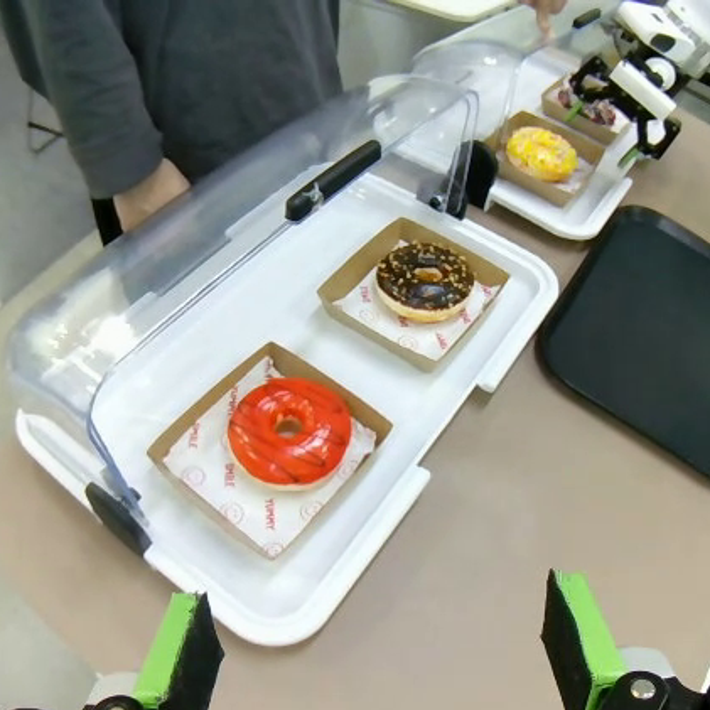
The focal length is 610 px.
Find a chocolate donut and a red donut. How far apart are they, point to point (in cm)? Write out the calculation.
Chocolate donut: pixel (422, 279), depth ≈ 56.3 cm
Red donut: pixel (290, 429), depth ≈ 46.6 cm
Offset across the image ≈ 17.9 cm
Depth offset = 56.3 − 46.6 = 9.7 cm
Straight-line distance = √(offset across the image² + depth offset²) = √(17.9² + 9.7²) = 20.4 cm
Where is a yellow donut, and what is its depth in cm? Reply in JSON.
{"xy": [542, 152], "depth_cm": 69.3}
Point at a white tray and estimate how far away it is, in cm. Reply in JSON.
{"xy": [280, 599], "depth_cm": 41.8}
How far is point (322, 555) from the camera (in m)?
0.437
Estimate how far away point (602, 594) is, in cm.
44.3
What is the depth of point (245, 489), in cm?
46.4
